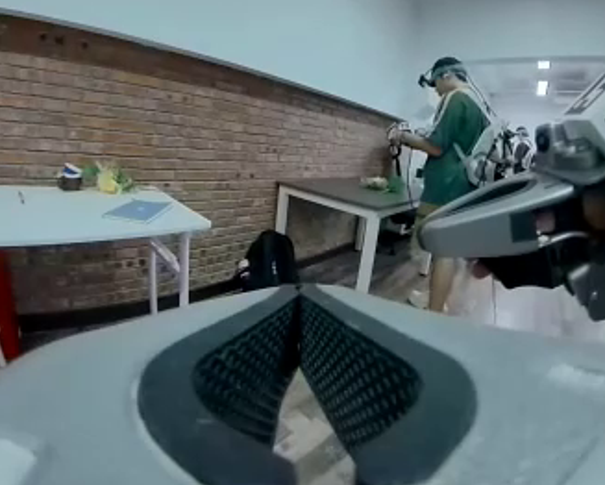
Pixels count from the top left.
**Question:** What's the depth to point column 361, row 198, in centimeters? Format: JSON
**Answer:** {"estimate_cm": 161.3}

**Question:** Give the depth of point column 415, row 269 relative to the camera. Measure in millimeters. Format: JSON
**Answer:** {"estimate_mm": 2615}

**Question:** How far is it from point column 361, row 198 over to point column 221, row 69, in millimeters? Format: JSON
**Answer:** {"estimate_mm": 1126}

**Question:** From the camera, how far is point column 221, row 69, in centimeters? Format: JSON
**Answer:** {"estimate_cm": 134.6}

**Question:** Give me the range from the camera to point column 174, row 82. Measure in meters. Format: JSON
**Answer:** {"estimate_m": 1.204}

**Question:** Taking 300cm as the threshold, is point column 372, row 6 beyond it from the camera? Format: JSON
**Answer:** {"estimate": false}

